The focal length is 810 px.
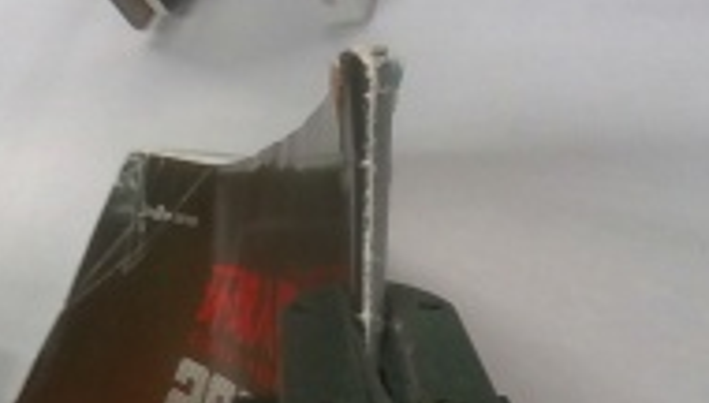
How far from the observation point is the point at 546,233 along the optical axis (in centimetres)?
21.1

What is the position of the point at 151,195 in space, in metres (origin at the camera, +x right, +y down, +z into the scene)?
(-0.068, -0.002, 0.267)

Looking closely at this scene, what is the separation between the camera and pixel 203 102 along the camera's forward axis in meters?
0.292

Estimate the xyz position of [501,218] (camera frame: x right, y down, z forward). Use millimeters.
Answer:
(38, 5, 219)

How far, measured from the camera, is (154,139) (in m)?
0.295

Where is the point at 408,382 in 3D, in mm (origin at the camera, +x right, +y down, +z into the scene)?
(6, 19, 86)

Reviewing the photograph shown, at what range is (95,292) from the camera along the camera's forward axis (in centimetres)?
26.3

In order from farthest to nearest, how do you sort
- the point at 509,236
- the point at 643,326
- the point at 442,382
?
1. the point at 509,236
2. the point at 643,326
3. the point at 442,382

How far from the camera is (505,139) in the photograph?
0.229 metres

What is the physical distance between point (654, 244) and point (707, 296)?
0.018 meters

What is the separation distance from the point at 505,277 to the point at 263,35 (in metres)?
0.136

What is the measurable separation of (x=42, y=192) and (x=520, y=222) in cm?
19.0

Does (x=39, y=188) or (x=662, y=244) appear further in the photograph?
(x=39, y=188)

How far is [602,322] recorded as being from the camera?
19.4 cm

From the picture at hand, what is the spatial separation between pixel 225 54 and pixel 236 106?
0.027 m

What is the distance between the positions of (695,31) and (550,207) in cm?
5.8

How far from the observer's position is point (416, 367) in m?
0.086

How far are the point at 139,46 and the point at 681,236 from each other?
0.716 feet

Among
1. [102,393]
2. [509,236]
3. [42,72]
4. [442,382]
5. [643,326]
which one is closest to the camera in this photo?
[442,382]

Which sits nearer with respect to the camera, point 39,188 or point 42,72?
point 39,188

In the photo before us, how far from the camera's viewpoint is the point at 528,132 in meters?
0.228

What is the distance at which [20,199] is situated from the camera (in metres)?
0.314
